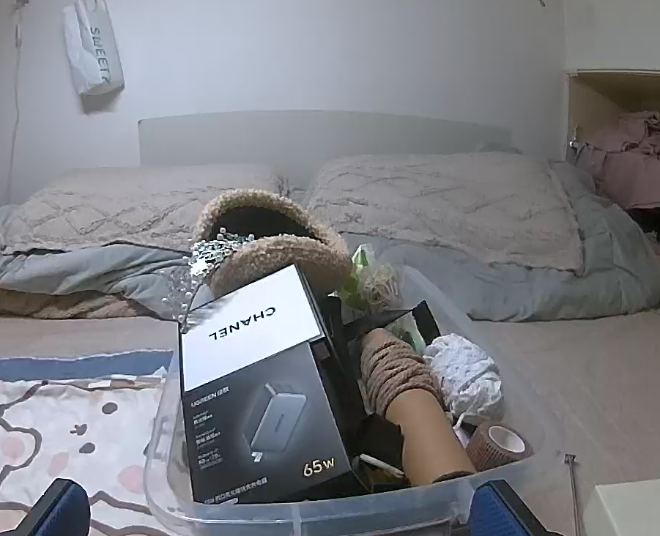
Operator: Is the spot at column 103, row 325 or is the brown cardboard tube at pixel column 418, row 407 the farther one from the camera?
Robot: spot at column 103, row 325
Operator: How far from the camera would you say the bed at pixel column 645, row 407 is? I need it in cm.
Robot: 58.4
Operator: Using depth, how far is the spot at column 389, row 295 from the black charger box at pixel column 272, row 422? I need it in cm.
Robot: 23.7
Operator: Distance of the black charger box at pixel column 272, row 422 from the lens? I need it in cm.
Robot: 25.6
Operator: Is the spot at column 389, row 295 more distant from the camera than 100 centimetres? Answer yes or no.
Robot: No
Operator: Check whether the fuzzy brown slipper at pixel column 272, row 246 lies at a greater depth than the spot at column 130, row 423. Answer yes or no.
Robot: No
